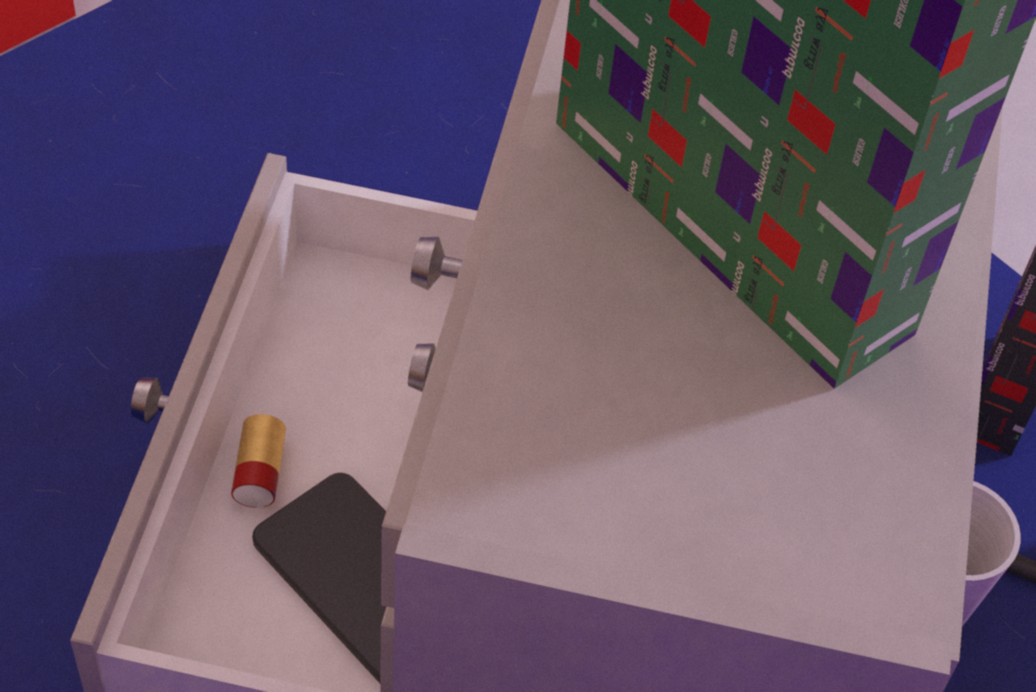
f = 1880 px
Operator: Compare the spot at [747, 525] with the spot at [319, 309]: which one is closer to the camera?
Robot: The spot at [747, 525].
Operator: Compare the battery at [258, 461] with the spot at [107, 137]: which one is closer to the camera?
Robot: The battery at [258, 461].
Operator: What depth does the camera see the spot at [353, 190] at? A rough figure will do. Spell it out.
Robot: Forty-seven inches.
Operator: What's the camera's distance to the spot at [195, 472]? A rough figure will do. Spell it out.
Robot: Forty-three inches.
Operator: need distance the spot at [353, 190] to the spot at [747, 525]
A rough figure will do. Spell it out.
Robot: Eighteen inches.
Operator: Guess how far the spot at [310, 279] is from the lens. A rough figure will do. Spell it out.
Robot: Forty-eight inches.
